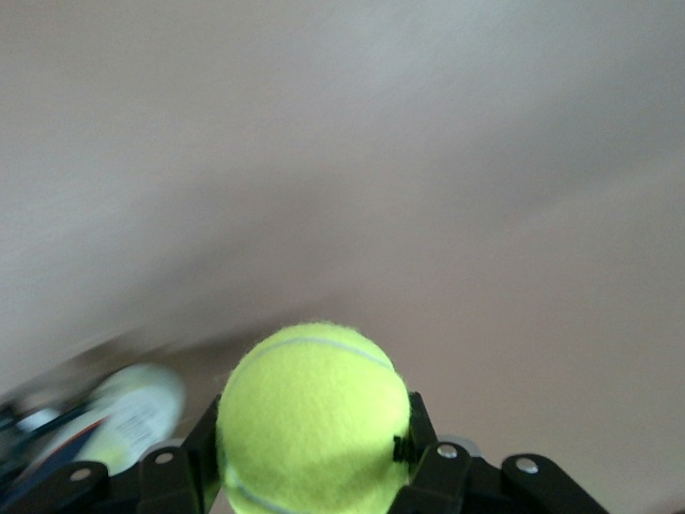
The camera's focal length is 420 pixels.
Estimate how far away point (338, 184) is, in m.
0.36
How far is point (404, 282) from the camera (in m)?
0.39
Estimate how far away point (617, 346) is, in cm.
42.8
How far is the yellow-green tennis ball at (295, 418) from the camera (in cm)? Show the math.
Physical size: about 6.1 cm
Opposite edges: (217, 418), (409, 418)
Size in pixels = 409 - 217 = 192 px
Distance = focal length * physical size / size in pixels = 420 * 6.1 / 192 = 13.3 cm
